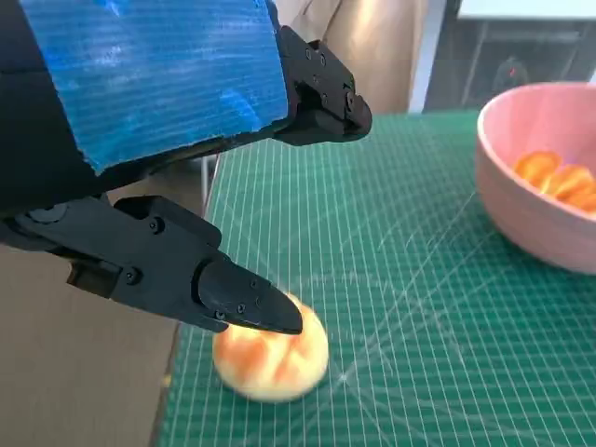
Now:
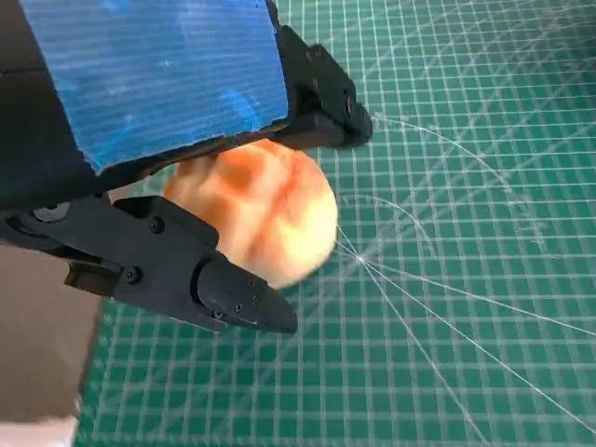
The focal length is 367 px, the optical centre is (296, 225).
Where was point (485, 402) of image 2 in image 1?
out of view
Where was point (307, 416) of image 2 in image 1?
out of view
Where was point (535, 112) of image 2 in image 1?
[454, 271]
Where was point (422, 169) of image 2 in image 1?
[382, 313]
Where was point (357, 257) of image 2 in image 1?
[341, 375]
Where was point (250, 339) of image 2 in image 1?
[270, 438]
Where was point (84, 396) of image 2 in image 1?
out of view
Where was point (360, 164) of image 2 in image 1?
[341, 309]
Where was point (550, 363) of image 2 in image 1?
out of view
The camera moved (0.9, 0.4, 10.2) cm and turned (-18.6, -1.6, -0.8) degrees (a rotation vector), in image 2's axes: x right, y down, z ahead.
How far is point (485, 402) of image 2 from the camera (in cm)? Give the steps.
Match in image 1: out of view, so can't triangulate
Estimated depth ≈ 14.6 cm
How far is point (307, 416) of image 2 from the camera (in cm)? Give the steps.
Match in image 1: out of view, so can't triangulate
Estimated depth ≈ 14.9 cm
